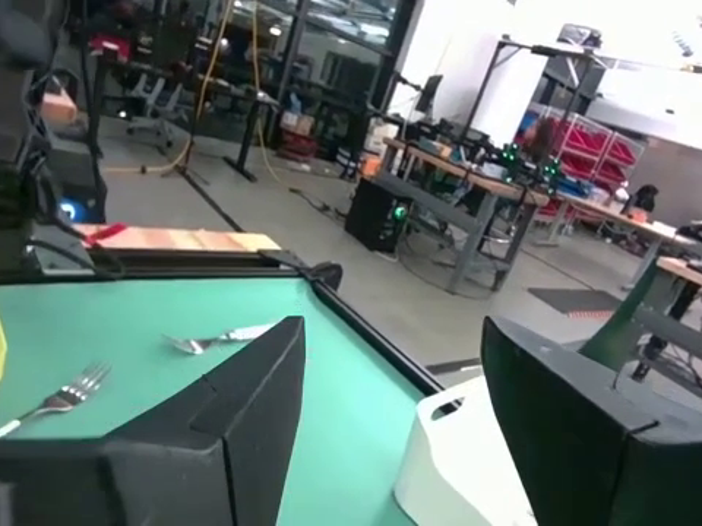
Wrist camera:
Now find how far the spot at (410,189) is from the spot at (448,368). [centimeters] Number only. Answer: 166.5
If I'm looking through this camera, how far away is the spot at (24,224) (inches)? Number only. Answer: 18.2
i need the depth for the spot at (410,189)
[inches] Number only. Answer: 142.5
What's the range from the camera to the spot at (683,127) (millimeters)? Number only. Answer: 4823
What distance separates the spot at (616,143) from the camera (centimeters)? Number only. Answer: 512.2
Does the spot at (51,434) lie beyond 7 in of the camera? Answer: Yes
